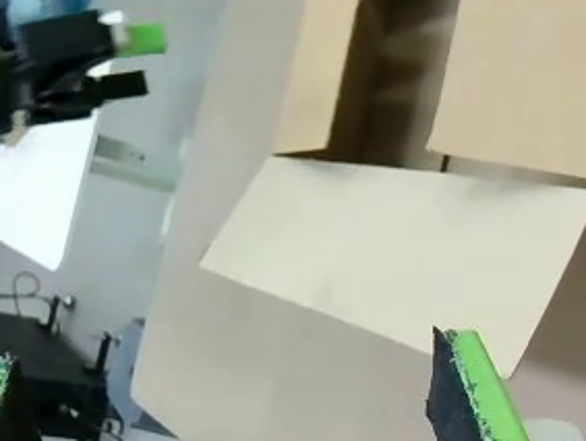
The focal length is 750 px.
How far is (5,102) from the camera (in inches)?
18.45

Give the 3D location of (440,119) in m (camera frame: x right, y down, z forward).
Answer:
(0.095, -0.064, 0.474)

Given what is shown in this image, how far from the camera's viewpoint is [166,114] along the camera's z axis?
293.7 centimetres

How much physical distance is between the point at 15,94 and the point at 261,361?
1.428 ft

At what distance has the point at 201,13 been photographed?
2884mm

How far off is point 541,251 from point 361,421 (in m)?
0.297

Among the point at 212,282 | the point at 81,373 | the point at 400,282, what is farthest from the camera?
the point at 81,373

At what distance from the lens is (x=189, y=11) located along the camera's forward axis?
2.974 meters

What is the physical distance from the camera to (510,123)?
44.5 cm

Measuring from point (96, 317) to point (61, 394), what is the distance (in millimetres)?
513

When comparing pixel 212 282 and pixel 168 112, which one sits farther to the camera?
pixel 168 112

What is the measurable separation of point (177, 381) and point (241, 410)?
148 millimetres

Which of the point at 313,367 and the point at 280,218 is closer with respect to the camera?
the point at 280,218

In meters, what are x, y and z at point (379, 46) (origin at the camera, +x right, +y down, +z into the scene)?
(0.088, -0.170, 0.727)

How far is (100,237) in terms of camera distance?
322.9 cm

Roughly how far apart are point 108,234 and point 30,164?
4.750 feet

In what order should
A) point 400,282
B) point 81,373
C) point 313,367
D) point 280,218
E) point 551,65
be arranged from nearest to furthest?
point 551,65 → point 400,282 → point 280,218 → point 313,367 → point 81,373

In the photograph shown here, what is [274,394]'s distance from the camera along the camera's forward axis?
2.542ft

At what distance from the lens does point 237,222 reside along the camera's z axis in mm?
650

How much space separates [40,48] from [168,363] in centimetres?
58.2

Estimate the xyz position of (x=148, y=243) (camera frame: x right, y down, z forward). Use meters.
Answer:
(-0.555, 0.089, 2.859)

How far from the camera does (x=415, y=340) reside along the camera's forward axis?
0.484 m

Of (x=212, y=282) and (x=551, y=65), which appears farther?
(x=212, y=282)
